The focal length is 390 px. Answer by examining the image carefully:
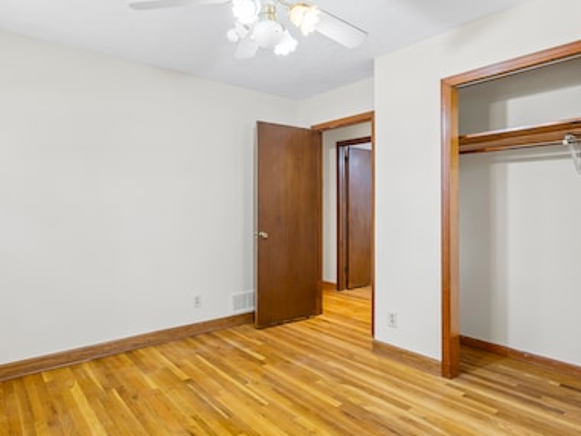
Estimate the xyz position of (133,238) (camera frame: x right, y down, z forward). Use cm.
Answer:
(-135, 17, 334)

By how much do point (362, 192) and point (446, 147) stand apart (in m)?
3.01

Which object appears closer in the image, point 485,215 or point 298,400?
point 298,400

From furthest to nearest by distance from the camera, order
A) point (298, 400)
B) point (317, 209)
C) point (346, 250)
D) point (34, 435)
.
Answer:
point (346, 250) → point (317, 209) → point (298, 400) → point (34, 435)

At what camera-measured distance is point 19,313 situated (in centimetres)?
280

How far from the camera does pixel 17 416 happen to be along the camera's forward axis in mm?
2285

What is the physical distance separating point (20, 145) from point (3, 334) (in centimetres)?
133

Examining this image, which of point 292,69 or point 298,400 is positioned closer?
point 298,400

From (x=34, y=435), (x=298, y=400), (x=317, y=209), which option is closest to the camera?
(x=34, y=435)

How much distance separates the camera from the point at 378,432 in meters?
2.19

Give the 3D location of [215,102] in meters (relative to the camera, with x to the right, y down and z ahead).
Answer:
(-0.75, -1.15, 3.83)

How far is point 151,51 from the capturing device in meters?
3.04

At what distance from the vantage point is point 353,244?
5.72 metres

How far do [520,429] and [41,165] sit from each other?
11.5ft

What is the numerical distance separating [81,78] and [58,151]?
607mm

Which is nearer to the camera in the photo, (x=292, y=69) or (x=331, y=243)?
(x=292, y=69)

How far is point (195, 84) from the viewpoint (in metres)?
3.68

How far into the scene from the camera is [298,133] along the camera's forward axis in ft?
13.8

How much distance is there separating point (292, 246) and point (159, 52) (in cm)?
225

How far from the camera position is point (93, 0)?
2.27 meters

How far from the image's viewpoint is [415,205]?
303 centimetres

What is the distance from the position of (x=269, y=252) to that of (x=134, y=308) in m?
1.36

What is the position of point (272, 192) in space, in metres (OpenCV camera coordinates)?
(-0.20, -0.27, 4.03)
